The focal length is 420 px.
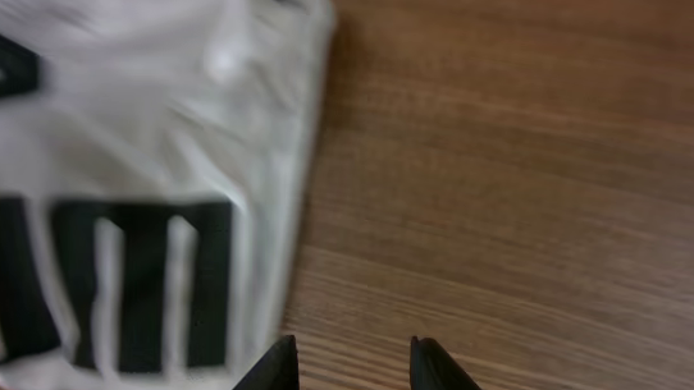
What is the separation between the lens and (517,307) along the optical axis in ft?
0.66

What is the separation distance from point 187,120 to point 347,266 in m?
0.12

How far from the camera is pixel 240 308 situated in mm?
230

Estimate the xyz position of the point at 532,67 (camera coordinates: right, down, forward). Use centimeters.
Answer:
(9.3, -6.5, 20.6)

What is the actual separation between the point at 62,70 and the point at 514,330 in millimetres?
301

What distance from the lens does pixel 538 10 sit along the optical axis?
0.679ft

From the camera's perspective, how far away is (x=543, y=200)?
0.20m

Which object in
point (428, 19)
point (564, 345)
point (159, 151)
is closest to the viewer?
point (564, 345)

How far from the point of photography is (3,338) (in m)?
0.26

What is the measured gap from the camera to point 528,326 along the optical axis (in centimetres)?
20.0

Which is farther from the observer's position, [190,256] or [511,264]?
[190,256]

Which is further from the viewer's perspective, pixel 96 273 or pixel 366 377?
pixel 96 273

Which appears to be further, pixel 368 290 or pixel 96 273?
pixel 96 273

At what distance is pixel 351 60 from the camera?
0.23 meters

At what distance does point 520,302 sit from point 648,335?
60 mm

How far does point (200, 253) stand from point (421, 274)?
12.4 cm

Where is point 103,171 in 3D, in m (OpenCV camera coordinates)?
(-0.144, -0.014, 0.251)

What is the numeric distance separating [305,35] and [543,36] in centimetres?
12.5

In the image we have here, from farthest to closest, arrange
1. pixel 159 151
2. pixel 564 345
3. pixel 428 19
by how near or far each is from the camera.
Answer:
pixel 159 151
pixel 428 19
pixel 564 345

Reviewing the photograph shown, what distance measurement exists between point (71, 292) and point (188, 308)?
0.08 metres

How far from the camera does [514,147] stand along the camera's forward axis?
206 mm

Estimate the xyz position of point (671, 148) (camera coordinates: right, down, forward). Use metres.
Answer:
(0.155, -0.022, 0.191)

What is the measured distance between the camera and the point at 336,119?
225 millimetres
